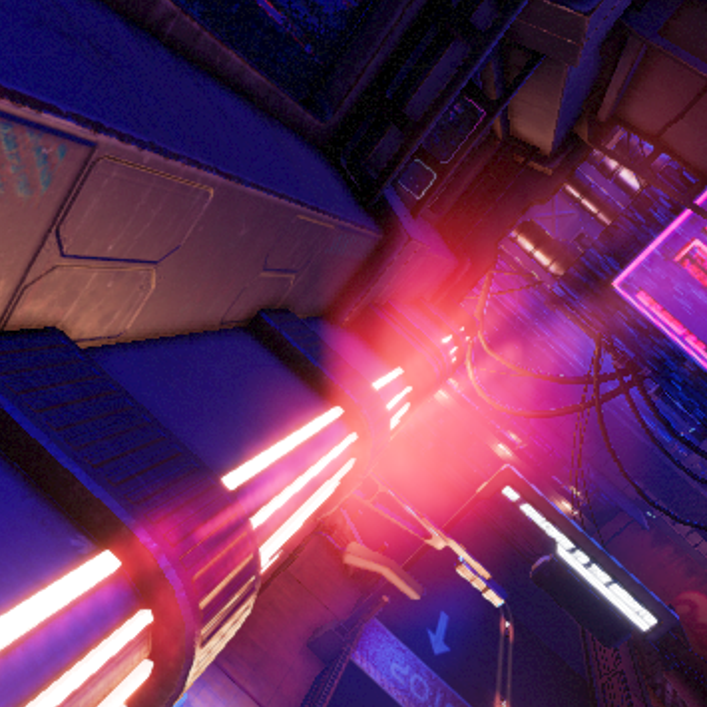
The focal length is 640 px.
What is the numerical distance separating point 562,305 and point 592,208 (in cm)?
251

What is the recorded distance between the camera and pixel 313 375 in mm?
3143

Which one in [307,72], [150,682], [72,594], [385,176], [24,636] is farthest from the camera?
[385,176]

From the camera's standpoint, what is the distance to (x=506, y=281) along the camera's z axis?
36.9 metres

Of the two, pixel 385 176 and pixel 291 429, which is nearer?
pixel 291 429

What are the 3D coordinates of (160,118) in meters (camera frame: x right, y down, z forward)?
(-0.52, -0.60, 1.80)

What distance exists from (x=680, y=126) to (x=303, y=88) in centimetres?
534

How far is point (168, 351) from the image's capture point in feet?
7.79

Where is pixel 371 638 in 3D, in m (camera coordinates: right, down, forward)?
(0.56, 8.92, 18.71)

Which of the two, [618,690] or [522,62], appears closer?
[522,62]

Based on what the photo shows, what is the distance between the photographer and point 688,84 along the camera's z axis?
6342 mm

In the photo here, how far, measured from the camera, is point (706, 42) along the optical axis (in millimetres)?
5472

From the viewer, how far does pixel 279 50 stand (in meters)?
3.26

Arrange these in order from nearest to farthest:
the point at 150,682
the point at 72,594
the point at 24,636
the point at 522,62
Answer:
the point at 24,636, the point at 72,594, the point at 150,682, the point at 522,62

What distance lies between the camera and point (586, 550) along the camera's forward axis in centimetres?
1437

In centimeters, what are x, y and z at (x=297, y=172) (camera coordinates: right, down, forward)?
(-25, -77, 298)

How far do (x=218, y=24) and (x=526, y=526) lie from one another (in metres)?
39.0

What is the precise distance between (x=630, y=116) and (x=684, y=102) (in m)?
1.35

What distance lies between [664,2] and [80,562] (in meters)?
5.31

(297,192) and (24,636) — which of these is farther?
(297,192)

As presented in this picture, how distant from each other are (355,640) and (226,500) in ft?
60.4

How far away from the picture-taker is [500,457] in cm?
3821

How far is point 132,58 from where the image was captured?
1894 mm
